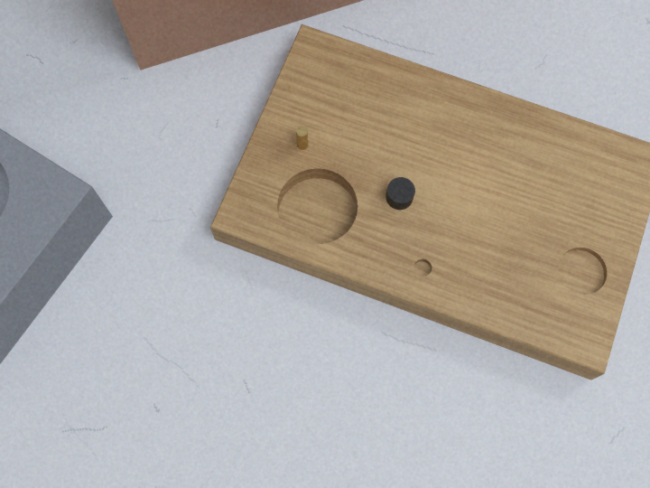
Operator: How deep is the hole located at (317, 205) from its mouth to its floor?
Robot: roughly 10mm
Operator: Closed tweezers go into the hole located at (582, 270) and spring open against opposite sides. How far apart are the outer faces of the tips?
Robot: roughly 18mm
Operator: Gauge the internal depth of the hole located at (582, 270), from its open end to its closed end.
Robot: roughly 3mm
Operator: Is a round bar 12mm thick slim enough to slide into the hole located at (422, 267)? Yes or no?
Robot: no
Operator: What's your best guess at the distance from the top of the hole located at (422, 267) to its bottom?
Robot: roughly 3mm
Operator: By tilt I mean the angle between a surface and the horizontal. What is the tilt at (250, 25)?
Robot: roughly 90 degrees
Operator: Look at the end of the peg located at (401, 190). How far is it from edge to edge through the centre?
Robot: roughly 11mm
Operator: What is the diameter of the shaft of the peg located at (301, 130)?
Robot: roughly 4mm
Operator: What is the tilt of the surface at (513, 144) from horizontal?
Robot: roughly 0 degrees
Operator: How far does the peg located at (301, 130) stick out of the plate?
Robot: roughly 12mm
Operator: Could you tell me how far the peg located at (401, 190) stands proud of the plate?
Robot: roughly 7mm
